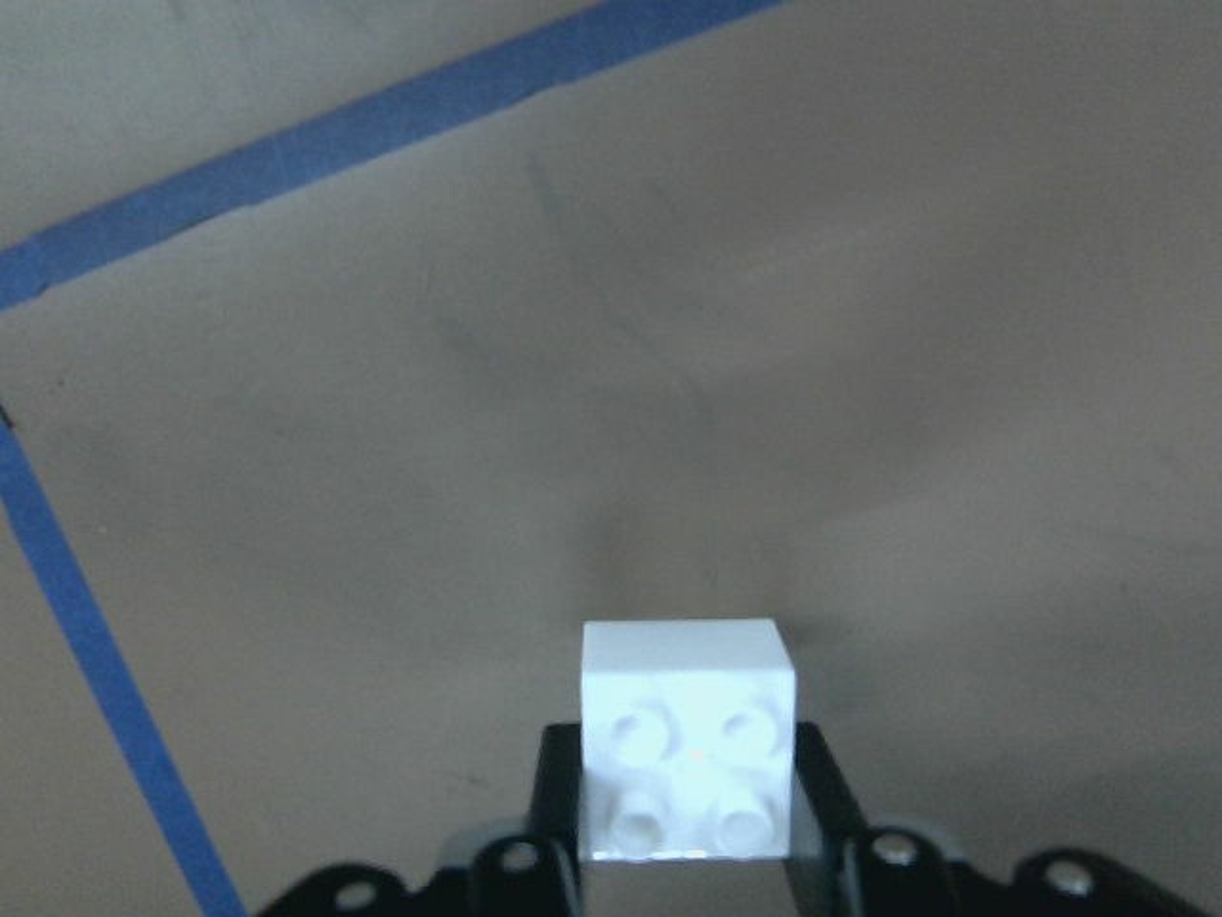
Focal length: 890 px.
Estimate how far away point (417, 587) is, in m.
0.174
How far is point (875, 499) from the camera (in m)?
0.163
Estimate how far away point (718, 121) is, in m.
0.150
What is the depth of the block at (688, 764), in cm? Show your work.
Actual span ~ 3.7 cm
Endpoints: (688, 621), (688, 858)
Span in pixels = 858 - 621 = 237 px
Depth = focal length * actual span / span in pixels = 890 * 3.7 / 237 = 13.9 cm
